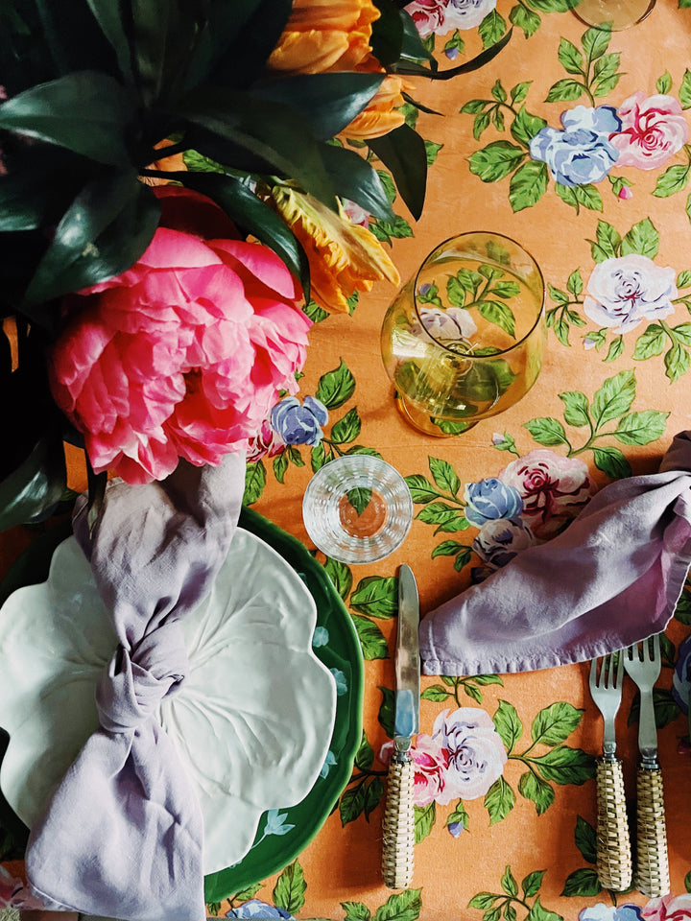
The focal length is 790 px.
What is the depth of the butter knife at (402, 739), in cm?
62.0
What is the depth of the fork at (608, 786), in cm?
62.7
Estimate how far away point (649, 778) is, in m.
0.626
